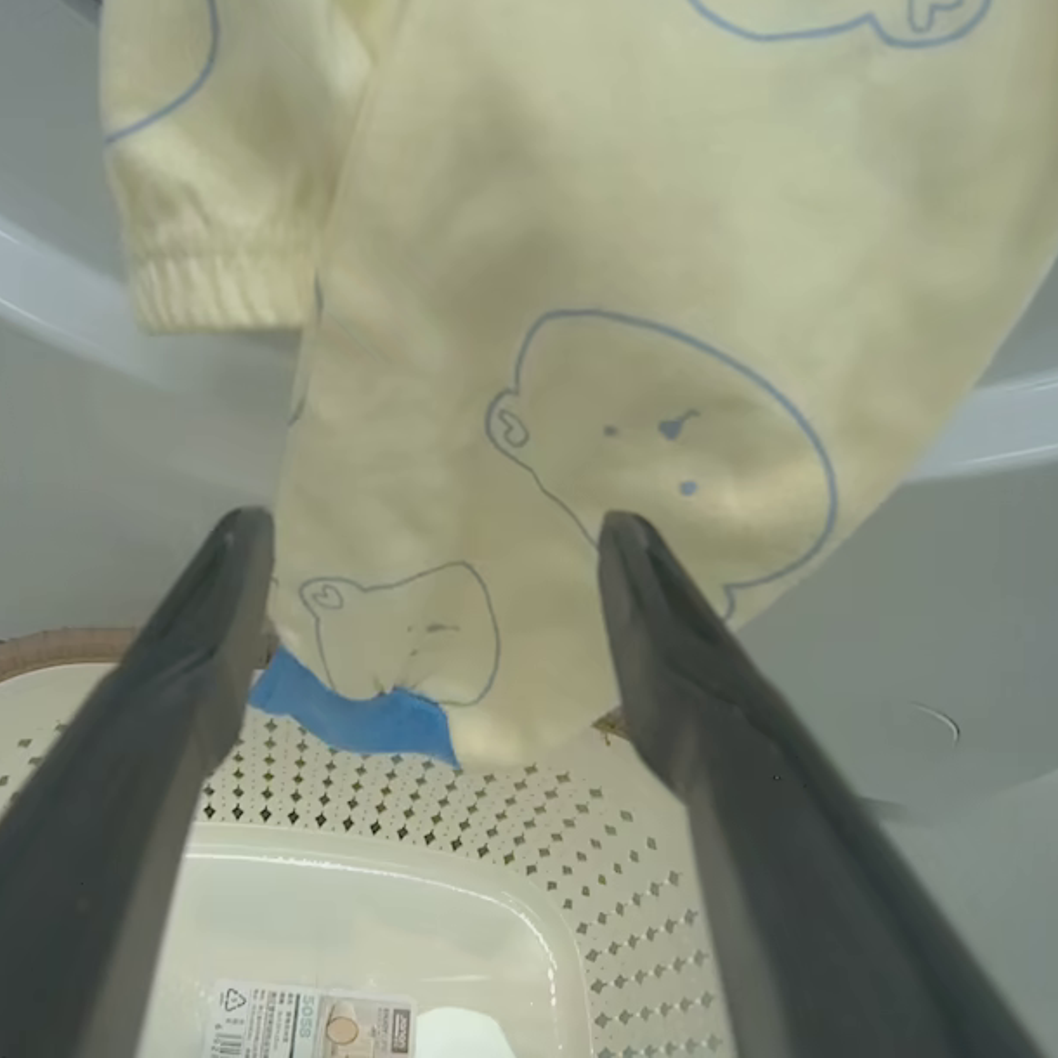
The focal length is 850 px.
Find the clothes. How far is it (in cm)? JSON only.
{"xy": [644, 243], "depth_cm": 14.7}
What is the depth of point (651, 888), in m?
0.30
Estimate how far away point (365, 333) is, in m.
0.17
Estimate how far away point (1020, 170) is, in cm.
13.5
